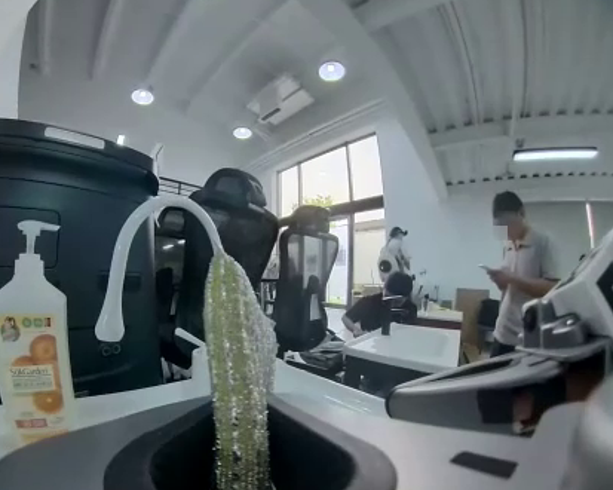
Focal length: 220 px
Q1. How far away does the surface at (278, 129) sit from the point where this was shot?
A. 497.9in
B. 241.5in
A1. B

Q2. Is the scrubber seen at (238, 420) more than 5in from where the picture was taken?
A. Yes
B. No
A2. B

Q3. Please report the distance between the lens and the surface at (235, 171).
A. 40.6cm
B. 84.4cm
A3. B

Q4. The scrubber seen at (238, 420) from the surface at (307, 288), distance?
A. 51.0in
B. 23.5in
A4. A

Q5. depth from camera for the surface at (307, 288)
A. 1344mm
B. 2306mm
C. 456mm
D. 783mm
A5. A

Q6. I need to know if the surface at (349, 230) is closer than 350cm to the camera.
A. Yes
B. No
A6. B

